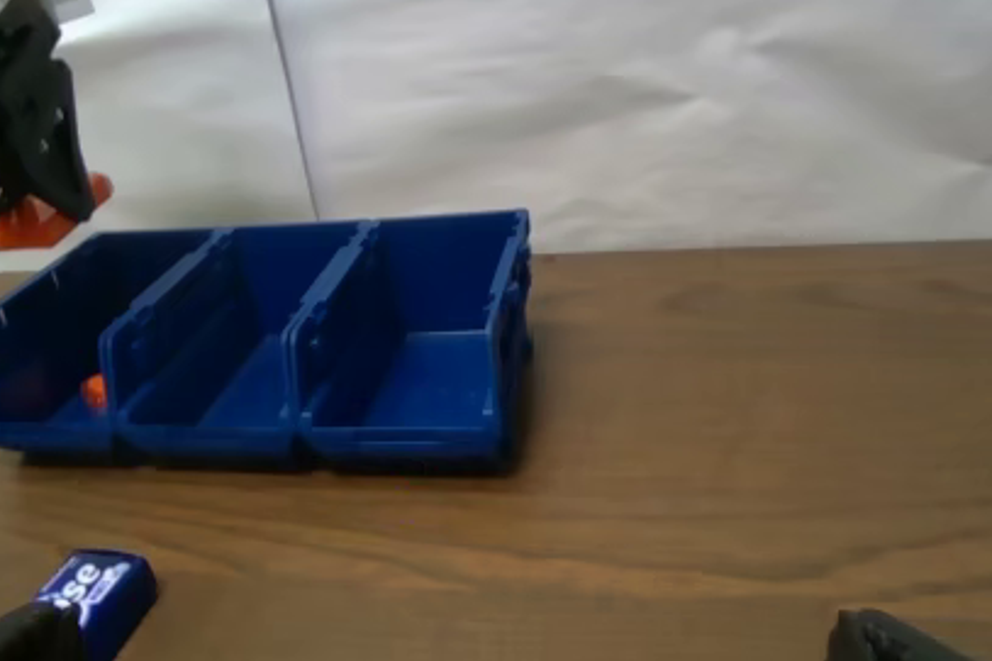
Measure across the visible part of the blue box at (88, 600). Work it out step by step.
Actual size ~ 3.9 cm
Opposite edges: (55, 576), (132, 632)
Apparent size = sqrt((132 - 55)**2 + (632 - 576)**2) = 95 px
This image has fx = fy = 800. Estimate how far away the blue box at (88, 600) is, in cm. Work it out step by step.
Depth = focal length * actual size / apparent size = 800 * 3.9 / 95 = 32.8 cm
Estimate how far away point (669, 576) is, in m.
0.325
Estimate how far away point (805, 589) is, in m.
0.312
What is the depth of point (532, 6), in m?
0.524
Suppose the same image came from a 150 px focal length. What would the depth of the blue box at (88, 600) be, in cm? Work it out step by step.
Depth = focal length * actual size / apparent size = 150 * 3.9 / 95 = 6.2 cm
